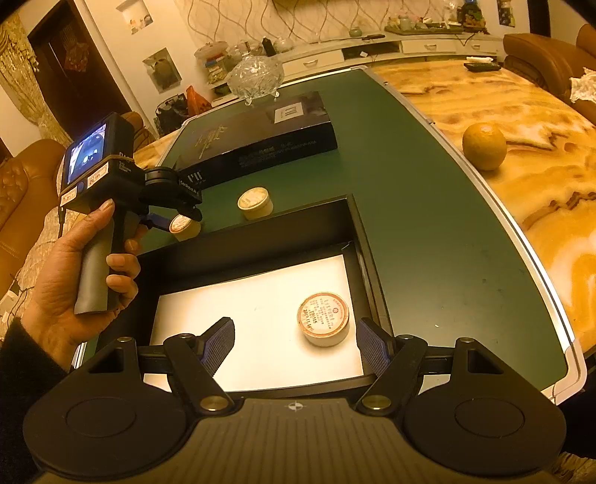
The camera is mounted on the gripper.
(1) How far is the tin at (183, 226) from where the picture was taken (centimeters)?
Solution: 34.5 cm
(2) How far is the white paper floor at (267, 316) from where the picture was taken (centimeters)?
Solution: 25.7 cm
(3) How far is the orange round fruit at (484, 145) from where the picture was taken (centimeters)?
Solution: 27.0 cm
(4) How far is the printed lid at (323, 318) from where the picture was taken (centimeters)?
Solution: 21.2 cm
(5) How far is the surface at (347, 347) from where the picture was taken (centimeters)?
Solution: 21.5 cm
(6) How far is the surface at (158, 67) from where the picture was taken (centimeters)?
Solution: 168.7 cm
